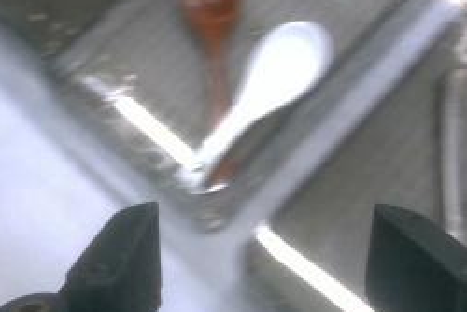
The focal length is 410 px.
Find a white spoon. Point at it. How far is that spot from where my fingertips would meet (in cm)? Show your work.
Where the fingertips would meet: at (259, 227), depth ≈ 11.2 cm
White spoon: at (292, 53), depth ≈ 25.4 cm
Ahead = object depth − fingertip depth = 25.4 − 11.2 = 14.2 cm
Right of the fingertips ≈ 3.2 cm
Down from the fingertips ≈ -10.1 cm
Total distance = √(ahead² + right² + down²) = √(14.2² + 3.2² + (-10.1)²) = 17.7 cm
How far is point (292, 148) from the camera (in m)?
0.26
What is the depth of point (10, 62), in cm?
27.6
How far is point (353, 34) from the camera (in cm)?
28.3
